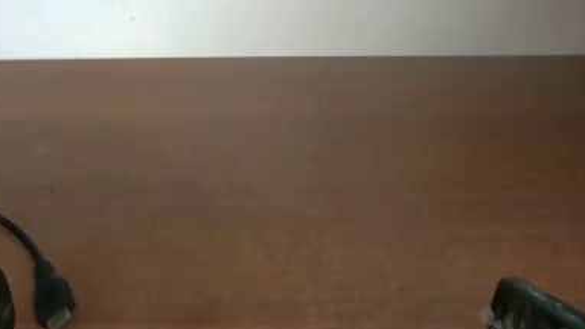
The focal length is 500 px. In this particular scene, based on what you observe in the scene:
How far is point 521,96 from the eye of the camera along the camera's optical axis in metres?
0.575

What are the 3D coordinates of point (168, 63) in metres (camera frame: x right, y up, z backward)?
(-0.156, 0.127, -0.601)

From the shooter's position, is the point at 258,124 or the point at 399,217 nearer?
the point at 399,217

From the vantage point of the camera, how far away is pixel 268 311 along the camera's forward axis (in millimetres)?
305

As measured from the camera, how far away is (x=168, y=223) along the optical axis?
0.363 meters

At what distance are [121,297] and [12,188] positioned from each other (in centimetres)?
15.5

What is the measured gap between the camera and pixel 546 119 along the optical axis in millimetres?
533

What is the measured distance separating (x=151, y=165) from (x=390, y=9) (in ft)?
1.221

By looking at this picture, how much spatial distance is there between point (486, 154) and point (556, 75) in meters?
0.243

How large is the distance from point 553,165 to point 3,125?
0.516m

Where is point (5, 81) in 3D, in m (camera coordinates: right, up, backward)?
(-0.331, 0.095, -0.537)

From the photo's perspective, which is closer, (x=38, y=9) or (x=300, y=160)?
(x=300, y=160)

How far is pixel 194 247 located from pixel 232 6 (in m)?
0.350

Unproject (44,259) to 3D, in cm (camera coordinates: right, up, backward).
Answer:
(-16.2, -6.2, -31.7)

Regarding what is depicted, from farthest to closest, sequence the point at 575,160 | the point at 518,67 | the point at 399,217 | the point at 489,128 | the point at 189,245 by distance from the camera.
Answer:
the point at 518,67 > the point at 489,128 > the point at 575,160 > the point at 399,217 > the point at 189,245

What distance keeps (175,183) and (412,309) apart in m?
0.203

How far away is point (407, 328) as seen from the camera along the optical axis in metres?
0.305

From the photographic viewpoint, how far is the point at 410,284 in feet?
1.093

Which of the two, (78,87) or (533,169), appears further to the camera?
(78,87)

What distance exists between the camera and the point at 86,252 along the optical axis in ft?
1.091

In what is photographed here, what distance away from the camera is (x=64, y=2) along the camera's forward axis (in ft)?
1.825

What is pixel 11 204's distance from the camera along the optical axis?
0.367 m

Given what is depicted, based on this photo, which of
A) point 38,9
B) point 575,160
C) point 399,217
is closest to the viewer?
point 399,217
